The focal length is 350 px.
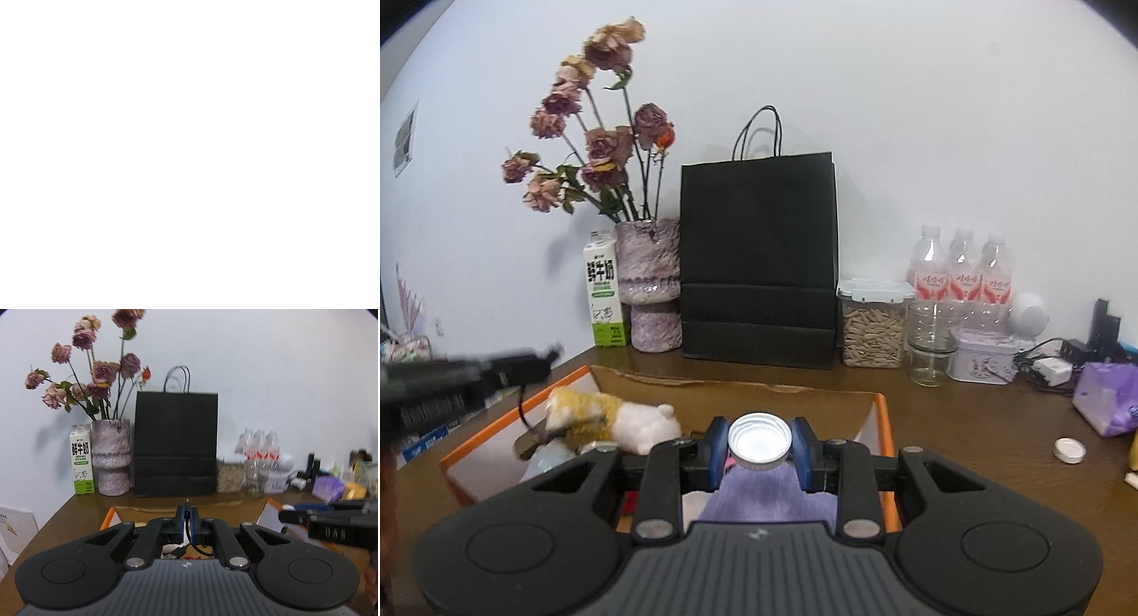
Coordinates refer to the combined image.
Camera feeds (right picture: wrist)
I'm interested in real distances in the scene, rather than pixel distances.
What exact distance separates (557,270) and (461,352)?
815mm

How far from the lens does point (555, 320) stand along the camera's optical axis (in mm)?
843

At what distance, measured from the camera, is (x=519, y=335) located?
912mm

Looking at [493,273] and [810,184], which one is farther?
[493,273]

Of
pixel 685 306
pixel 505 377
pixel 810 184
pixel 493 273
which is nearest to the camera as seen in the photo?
pixel 505 377

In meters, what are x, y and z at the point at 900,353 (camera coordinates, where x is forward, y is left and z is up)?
(0.522, -0.220, -0.017)

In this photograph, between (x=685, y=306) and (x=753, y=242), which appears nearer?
(x=753, y=242)

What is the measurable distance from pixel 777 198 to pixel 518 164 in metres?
0.51

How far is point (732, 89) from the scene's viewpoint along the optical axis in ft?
1.79

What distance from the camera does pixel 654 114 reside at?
17.06 inches

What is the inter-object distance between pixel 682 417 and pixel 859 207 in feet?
1.48

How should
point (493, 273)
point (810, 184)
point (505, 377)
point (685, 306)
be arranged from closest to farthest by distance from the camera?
1. point (505, 377)
2. point (810, 184)
3. point (685, 306)
4. point (493, 273)

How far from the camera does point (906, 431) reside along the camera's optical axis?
0.37 m

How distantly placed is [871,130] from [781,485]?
1.878 ft

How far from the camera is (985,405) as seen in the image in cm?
40.2

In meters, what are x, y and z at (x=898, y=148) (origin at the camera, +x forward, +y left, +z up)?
(0.510, -0.238, 0.336)

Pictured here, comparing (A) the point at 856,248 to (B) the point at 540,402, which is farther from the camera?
(A) the point at 856,248

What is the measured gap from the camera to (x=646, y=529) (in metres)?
0.06

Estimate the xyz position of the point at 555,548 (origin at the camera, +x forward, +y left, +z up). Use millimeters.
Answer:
(44, 34, -35)

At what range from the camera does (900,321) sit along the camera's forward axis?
50.5cm

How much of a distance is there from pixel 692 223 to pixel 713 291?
4.61 inches

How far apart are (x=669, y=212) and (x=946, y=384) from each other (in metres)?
0.60

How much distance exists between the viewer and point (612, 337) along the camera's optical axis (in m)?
0.68
